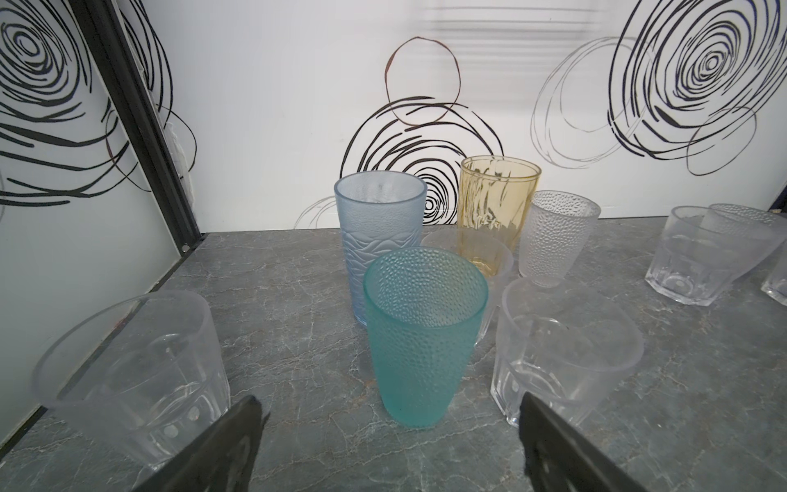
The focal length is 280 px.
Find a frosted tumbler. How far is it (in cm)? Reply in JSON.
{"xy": [419, 354], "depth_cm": 15.9}
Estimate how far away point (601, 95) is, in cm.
46.8
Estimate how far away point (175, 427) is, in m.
0.18
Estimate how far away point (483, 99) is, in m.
0.46
